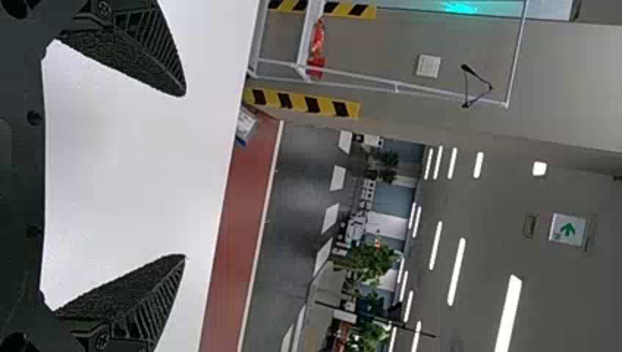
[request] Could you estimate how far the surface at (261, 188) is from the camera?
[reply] 2.956 meters from the camera.
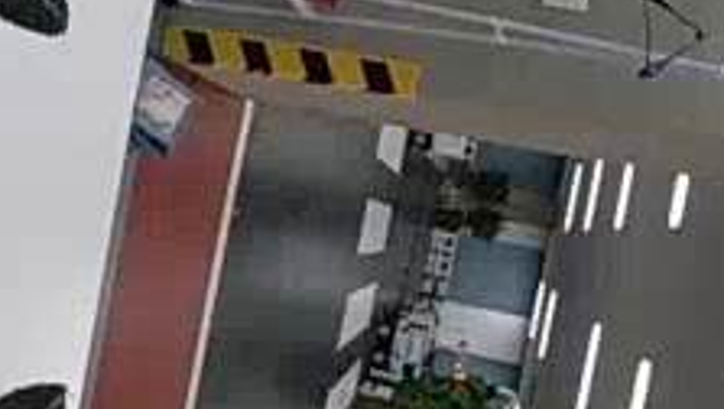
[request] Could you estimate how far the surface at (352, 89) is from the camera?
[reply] 2.085 meters from the camera.
